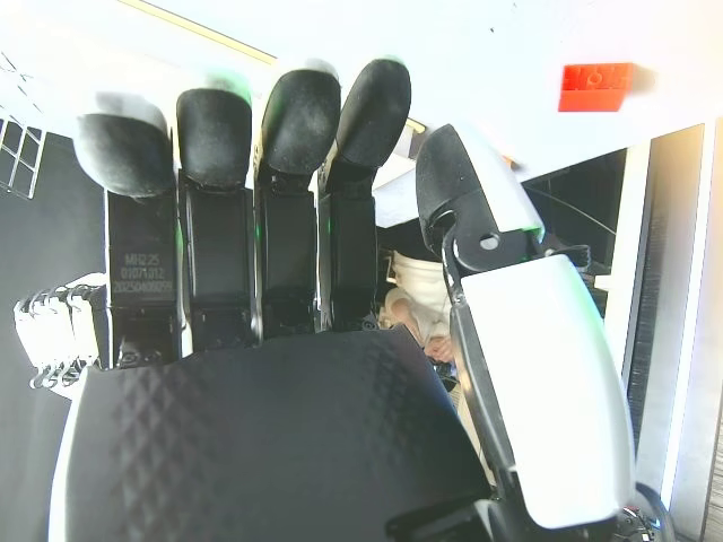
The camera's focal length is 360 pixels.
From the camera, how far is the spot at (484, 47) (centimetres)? 18.6 centimetres
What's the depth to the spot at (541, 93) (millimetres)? 211 millimetres
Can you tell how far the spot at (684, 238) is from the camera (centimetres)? 45.0 centimetres
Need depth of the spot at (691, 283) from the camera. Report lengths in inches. 16.8 inches
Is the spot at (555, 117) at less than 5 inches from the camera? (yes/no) no
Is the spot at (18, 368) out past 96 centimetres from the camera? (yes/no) no
